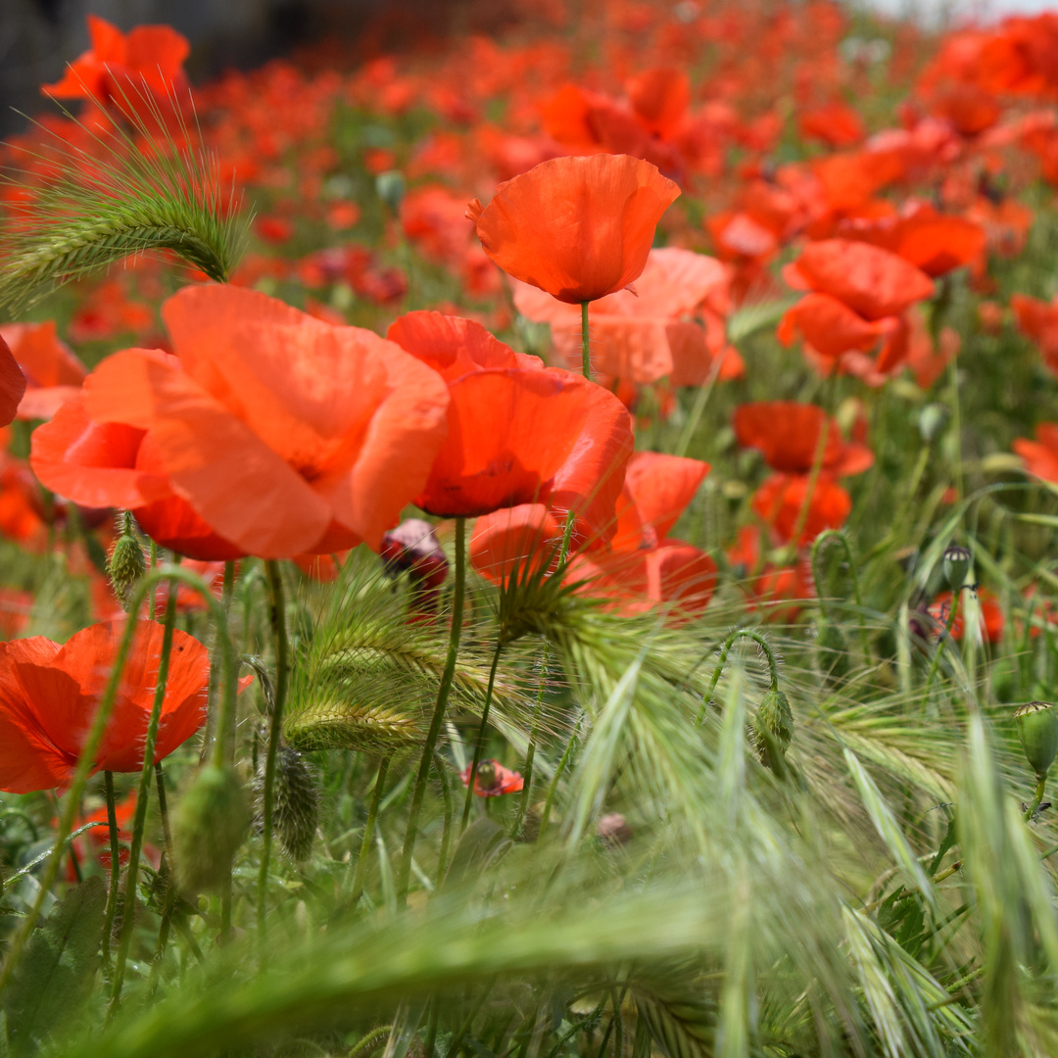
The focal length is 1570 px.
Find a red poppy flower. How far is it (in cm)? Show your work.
Location: (276, 420)
Edge pixels: (99, 366), (429, 468)
Span in pixels = √((429 - 99)² + (468 - 366)²) = 345 px
Actual span ≈ 6.4 cm
Distance from the camera = focal length × actual span / span in pixels = 1570 × 6.4 / 345 = 29.1 cm
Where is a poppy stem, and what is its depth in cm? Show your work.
Location: (143, 791)
Edge pixels: (112, 1009), (178, 555)
Span in pixels = √((178 - 112)² + (1009 - 555)²) = 459 px
Actual span ≈ 9.3 cm
Distance from the camera = focal length × actual span / span in pixels = 1570 × 9.3 / 459 = 31.8 cm
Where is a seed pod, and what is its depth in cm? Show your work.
Location: (210, 829)
Edge pixels: (195, 891), (224, 768)
Span in pixels = √((224 - 195)² + (891 - 768)²) = 126 px
Actual span ≈ 2.2 cm
Distance from the camera = focal length × actual span / span in pixels = 1570 × 2.2 / 126 = 27.4 cm
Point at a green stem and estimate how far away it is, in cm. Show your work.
Location: (273, 737)
Edge pixels: (264, 942), (276, 562)
Span in pixels = √((276 - 264)² + (942 - 562)²) = 380 px
Actual span ≈ 7.5 cm
Distance from the camera = focal length × actual span / span in pixels = 1570 × 7.5 / 380 = 31.0 cm
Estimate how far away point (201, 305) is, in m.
0.287
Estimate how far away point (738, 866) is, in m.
0.267
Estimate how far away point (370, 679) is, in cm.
35.5
